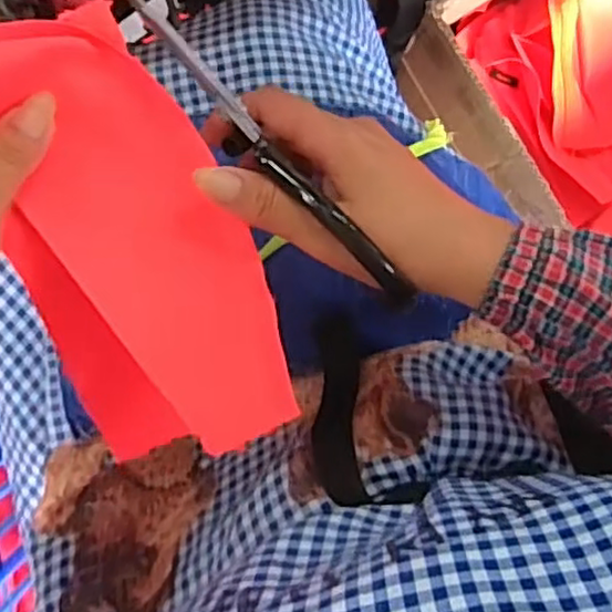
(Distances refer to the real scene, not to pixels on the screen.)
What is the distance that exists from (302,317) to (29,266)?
0.204 metres

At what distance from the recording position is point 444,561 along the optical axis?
256 millimetres

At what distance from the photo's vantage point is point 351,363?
0.450 meters

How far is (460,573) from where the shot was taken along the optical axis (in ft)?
0.819

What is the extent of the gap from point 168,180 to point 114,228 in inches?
1.15

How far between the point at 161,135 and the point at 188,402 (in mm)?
112

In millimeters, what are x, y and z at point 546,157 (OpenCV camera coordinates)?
(254, -156, 729)

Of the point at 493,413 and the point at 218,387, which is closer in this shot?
the point at 218,387

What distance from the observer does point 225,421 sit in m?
0.324

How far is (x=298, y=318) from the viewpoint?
0.480 metres

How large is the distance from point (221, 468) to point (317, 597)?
20.0cm

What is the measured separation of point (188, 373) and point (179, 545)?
15.4 cm

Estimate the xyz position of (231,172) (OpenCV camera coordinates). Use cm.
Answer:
(-3.1, -5.8, 30.7)

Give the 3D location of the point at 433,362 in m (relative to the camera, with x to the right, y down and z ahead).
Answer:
(0.073, 0.029, 0.417)

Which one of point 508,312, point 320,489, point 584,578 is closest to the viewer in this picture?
point 584,578

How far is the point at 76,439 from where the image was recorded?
0.444 metres

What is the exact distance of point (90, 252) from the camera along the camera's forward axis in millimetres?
311

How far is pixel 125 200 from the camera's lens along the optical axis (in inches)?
12.21

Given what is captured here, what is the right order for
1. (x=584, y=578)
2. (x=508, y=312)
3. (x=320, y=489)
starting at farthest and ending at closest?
1. (x=320, y=489)
2. (x=508, y=312)
3. (x=584, y=578)

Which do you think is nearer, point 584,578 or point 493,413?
point 584,578

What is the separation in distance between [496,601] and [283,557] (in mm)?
99

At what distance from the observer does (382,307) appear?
0.471 m
